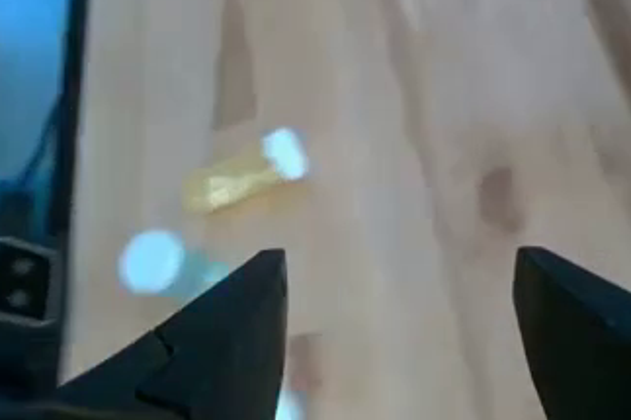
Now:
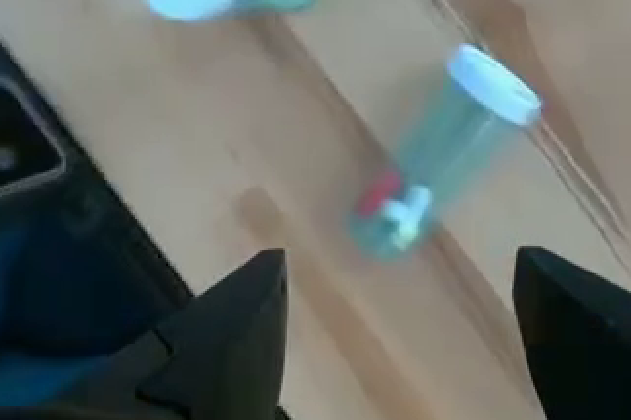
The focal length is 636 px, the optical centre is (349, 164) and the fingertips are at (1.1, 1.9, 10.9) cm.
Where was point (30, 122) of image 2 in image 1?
[46, 286]
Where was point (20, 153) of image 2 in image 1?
[29, 301]
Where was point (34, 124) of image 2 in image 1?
[47, 289]
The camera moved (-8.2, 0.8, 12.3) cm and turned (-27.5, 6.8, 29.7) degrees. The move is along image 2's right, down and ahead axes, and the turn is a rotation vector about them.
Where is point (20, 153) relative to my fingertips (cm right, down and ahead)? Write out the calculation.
Match in image 1: (29, 301)
Lens distortion: small
With the camera's turn undone = (29, 301) rotated by (27.5, -6.8, -29.7) degrees = (-15, 168)
Shift in x = -15 - 20 = -35 px
Pixels from centre = -15 - 349 = -364 px
Depth = (focal length * move right - pixels from centre * move ahead) / shift = (636 * (-8.2) - (-364) * 12.3) / (-35) = (-5215.2 - (-4477.2)) / (-35) = -738 / (-35) = 21.1 cm
Right of the camera = (x - centre x) * depth / focal length = (20 - 349) * 21.1 / 636 = -10.9 cm
Down from the camera = (y - centre y) * depth / focal length = (153 - 164) * 21.1 / 636 = -0.4 cm
Offset = (right, down, depth) - fingertips = (-10.9, -0.4, 21.1) - (1.1, 1.9, 10.9) = (-12.0, -2.3, 10.2) cm
Between the fingers? no
